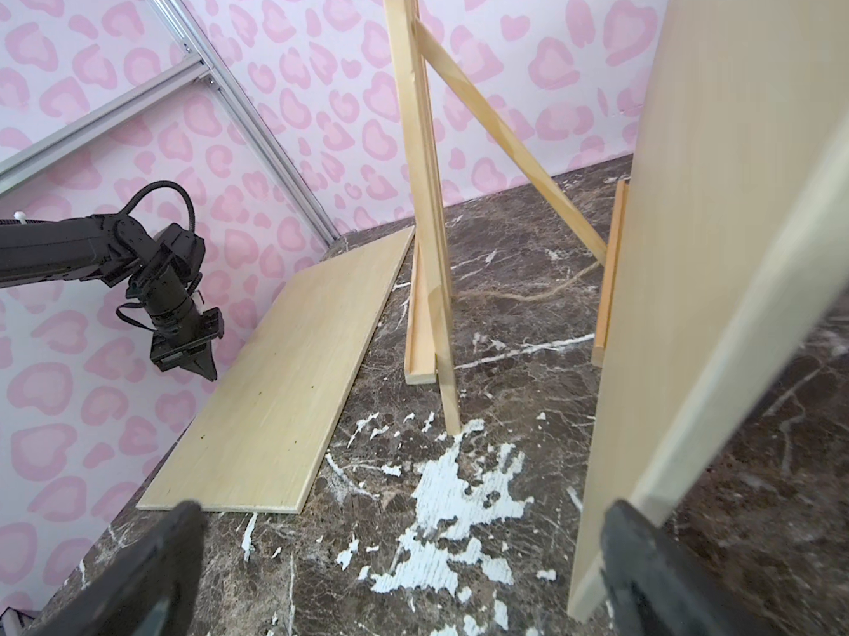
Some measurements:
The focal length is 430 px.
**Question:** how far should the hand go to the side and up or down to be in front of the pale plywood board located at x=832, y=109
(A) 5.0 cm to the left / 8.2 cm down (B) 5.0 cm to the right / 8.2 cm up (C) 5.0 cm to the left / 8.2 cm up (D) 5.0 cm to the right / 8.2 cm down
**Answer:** B

